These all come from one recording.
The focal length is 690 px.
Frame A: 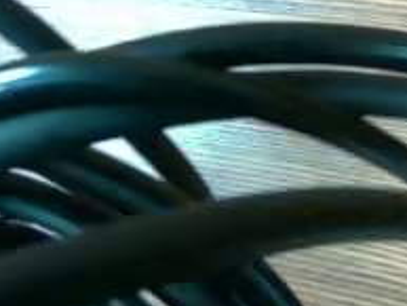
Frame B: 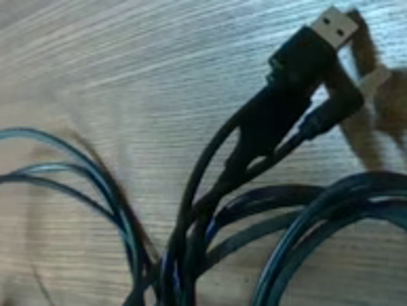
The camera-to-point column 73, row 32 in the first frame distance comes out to 28.4 centimeters.
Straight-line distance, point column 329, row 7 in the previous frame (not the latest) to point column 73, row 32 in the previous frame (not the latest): 10.5 centimeters.
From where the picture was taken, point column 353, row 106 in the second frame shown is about 21.2 centimeters away.
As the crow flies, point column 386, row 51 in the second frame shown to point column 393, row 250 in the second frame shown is 6.4 centimeters.
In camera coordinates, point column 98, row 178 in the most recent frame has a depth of 34.2 centimeters.
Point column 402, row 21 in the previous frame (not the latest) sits 22.3 centimeters from the camera.
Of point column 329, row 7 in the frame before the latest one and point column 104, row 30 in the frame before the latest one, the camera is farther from point column 104, row 30 in the frame before the latest one.
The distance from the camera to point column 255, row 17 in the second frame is 25.7 centimeters.
